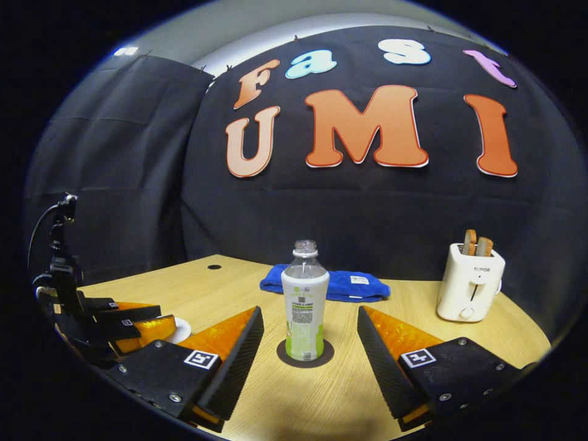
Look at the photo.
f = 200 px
is the camera less than 90 centimeters away from point column 441, row 242
yes
point column 247, row 158 further than 31 centimeters from cam
yes
For the log: distance between point column 460, row 302 and point column 389, row 113? I need it in cm. A rough figure will do.
58 centimeters
What's the 3D distance point column 448, row 307 to point column 299, row 281? I need it in cm. A rough figure will do.
34 centimeters
